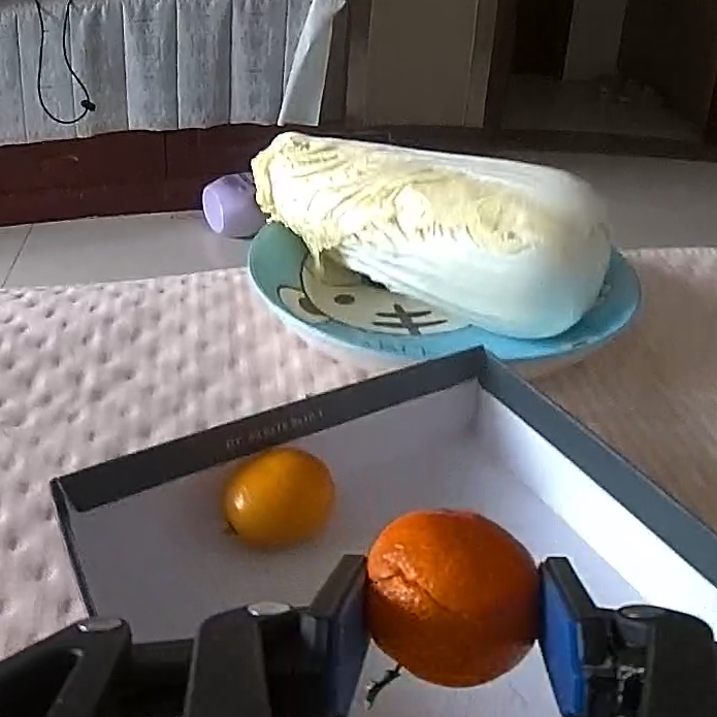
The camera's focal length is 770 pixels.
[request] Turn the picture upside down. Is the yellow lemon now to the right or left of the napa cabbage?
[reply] right
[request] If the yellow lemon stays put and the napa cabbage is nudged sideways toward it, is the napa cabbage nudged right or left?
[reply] left
